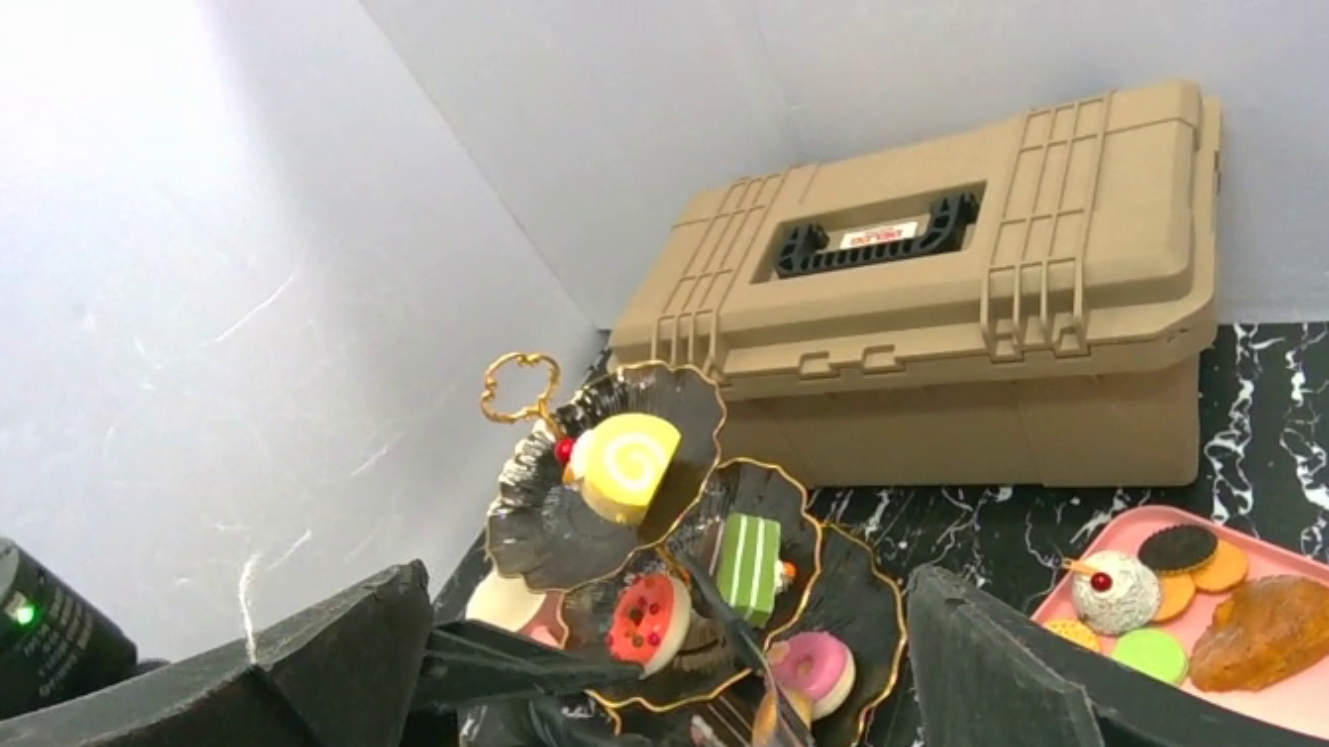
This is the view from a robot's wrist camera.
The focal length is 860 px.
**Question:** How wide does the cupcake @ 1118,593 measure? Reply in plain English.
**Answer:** Looks like 0.054m.

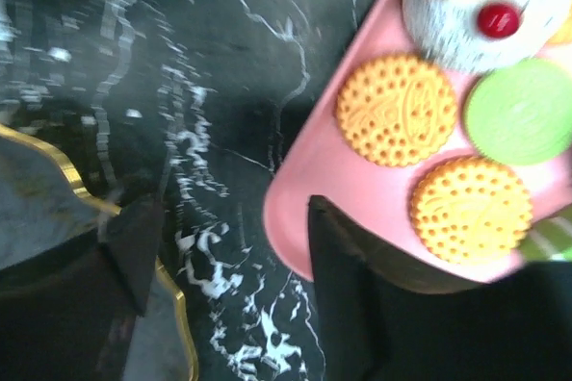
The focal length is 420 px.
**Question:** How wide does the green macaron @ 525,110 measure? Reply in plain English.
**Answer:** Looks like 0.045m.

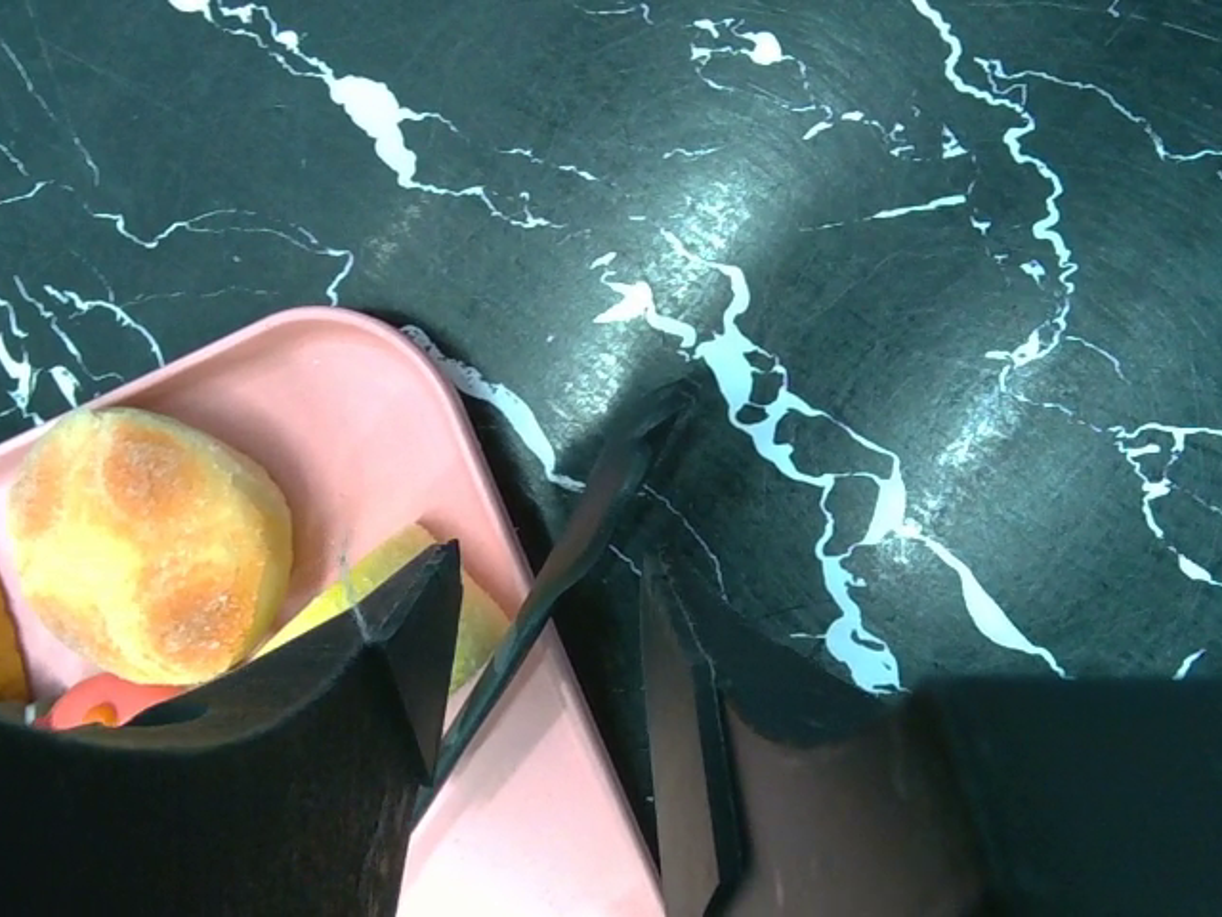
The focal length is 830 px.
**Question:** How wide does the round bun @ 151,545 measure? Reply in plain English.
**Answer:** Looks like 0.066m.

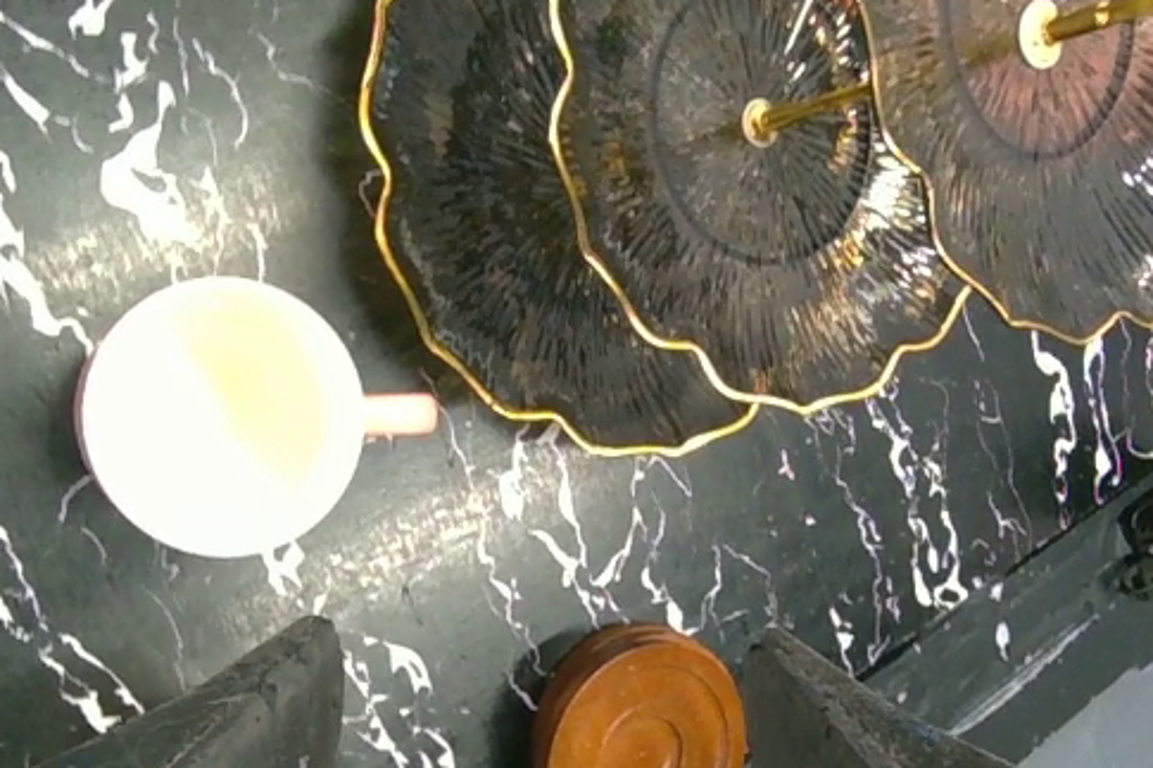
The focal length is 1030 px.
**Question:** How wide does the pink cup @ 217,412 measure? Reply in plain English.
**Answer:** Looks like 0.083m.

